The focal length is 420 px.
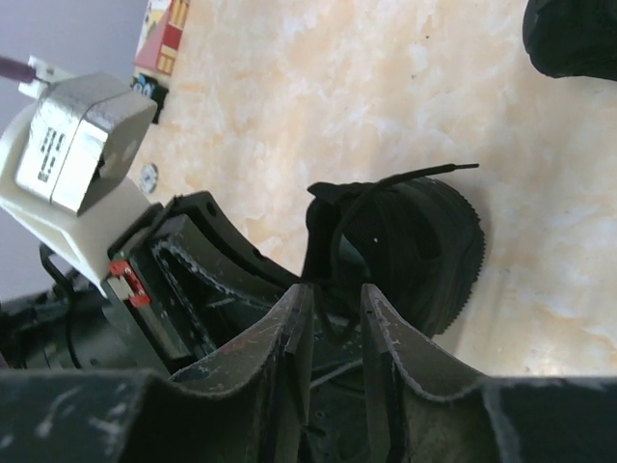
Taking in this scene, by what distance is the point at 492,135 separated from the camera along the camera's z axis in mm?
267

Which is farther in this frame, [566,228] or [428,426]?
[566,228]

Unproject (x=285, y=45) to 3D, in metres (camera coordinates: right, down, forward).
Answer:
(-0.021, -0.180, 0.407)

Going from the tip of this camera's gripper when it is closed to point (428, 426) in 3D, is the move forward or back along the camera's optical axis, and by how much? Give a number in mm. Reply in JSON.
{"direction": "back", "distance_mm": 103}

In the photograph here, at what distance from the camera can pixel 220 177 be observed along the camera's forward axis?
45.9 centimetres

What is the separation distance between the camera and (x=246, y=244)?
0.684 ft

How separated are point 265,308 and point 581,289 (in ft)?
0.592

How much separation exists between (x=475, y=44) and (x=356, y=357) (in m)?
0.226

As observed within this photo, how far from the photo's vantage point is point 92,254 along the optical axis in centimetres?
15.7

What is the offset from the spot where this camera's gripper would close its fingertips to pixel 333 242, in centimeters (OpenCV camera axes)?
(0.3, -1.6, 6.2)

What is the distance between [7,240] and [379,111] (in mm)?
557

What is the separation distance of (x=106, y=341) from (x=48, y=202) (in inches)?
2.65

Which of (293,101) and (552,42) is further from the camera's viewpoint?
(293,101)

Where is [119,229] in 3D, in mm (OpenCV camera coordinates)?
(-75, -1, 174)

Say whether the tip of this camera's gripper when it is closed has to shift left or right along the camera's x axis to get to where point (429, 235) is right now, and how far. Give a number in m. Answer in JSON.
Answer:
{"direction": "right", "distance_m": 0.058}

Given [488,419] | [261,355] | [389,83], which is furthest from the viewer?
[389,83]

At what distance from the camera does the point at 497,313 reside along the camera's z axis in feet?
0.840

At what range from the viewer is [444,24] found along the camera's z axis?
296mm

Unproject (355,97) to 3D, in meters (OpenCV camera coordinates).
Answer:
(0.040, -0.111, 0.346)

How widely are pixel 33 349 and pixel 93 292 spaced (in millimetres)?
35

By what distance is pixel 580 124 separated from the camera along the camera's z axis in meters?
0.232

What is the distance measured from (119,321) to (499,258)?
217 mm

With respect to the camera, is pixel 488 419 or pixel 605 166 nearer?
pixel 488 419

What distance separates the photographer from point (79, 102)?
0.450ft

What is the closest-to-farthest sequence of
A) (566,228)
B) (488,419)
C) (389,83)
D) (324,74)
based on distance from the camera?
(488,419) < (566,228) < (389,83) < (324,74)

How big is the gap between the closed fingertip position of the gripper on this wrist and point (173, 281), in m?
0.066

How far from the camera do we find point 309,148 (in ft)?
1.231
